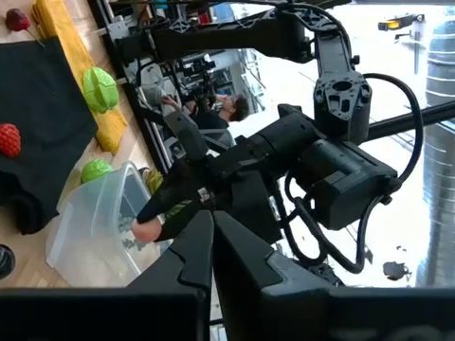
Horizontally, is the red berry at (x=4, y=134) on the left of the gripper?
Yes
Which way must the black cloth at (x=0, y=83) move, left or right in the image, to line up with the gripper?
right
